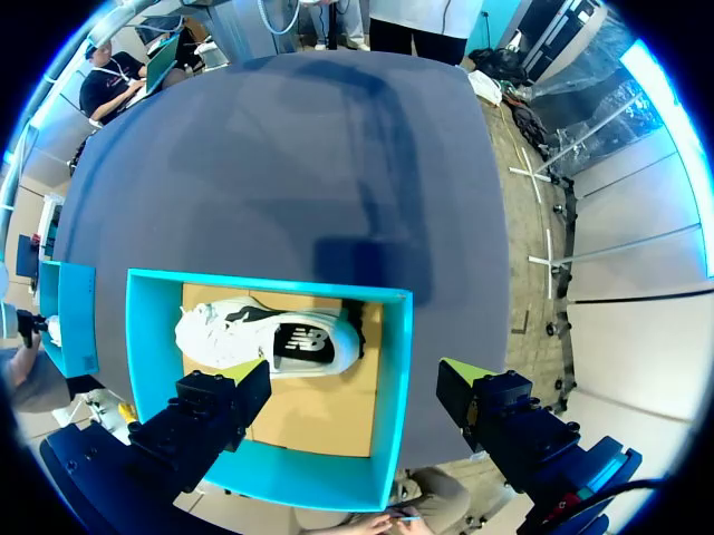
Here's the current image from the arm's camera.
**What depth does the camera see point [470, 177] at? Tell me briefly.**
Roughly 39.1 cm.

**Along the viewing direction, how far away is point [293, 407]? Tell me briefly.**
The depth is 33.1 cm.

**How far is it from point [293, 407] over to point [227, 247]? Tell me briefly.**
Estimated: 29.0 cm.

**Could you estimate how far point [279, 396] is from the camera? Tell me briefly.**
Maybe 33.3 cm.

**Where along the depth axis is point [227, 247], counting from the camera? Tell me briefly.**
Somewhere near 36.2 cm.

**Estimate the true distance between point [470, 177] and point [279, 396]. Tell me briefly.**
It's about 52.0 cm.

